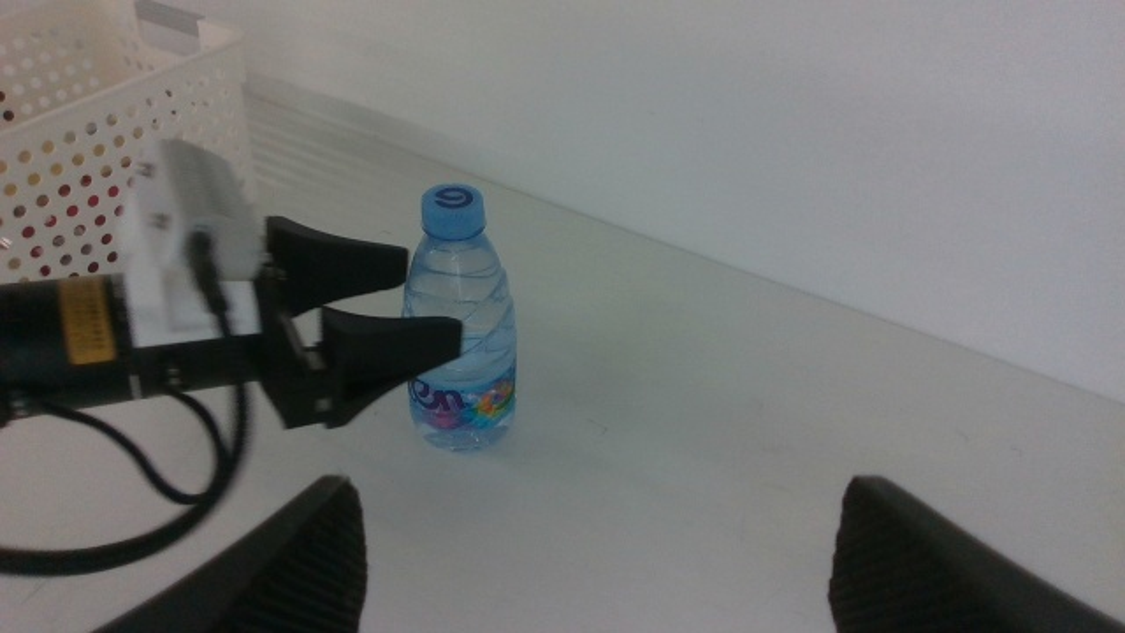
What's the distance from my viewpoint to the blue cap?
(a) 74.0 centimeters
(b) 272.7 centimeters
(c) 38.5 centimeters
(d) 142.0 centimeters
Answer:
(c) 38.5 centimeters
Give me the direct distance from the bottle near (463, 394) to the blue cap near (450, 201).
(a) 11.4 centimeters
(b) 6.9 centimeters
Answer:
(a) 11.4 centimeters
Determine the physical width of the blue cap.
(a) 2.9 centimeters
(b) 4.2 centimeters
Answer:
(a) 2.9 centimeters
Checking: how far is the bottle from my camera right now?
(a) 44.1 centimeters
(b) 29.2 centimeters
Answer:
(a) 44.1 centimeters
